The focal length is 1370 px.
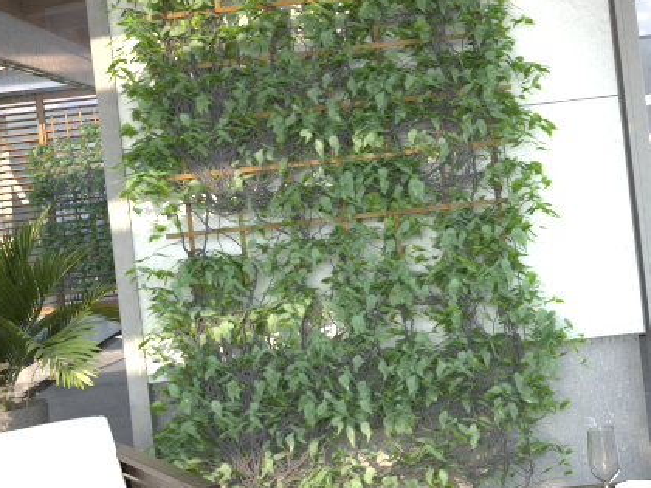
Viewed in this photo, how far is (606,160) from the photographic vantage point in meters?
5.42

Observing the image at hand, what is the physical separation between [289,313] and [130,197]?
769mm

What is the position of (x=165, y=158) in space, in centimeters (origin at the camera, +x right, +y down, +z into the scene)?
(-62, -33, 527)

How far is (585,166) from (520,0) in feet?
2.31

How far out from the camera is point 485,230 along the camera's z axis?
5.21 metres

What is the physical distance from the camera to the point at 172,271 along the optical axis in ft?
17.4

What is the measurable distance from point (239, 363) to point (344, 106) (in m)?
1.09

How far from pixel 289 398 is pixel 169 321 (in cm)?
56

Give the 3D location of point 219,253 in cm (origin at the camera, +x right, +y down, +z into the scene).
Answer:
(-41, 3, 532)

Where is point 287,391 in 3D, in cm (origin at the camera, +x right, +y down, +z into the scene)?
(-15, 59, 558)

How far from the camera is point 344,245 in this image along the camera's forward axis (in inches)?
206

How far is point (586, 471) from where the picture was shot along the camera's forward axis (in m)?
5.56

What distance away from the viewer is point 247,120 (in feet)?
17.3

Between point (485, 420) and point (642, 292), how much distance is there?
2.65ft

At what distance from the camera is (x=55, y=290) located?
18.2 feet

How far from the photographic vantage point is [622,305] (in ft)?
17.9

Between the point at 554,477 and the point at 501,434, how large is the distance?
0.32m

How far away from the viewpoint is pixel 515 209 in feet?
17.4
